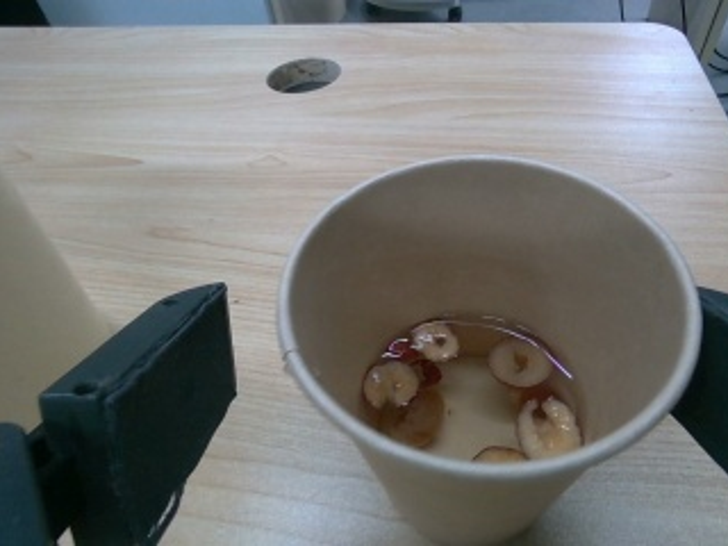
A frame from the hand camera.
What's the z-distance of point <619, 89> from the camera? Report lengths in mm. 276 mm
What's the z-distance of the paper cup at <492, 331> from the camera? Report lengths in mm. 138 mm
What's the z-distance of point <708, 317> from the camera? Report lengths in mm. 75 mm
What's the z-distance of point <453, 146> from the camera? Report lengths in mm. 257 mm
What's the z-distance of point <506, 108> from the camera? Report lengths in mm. 277 mm
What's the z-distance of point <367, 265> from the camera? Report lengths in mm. 116 mm
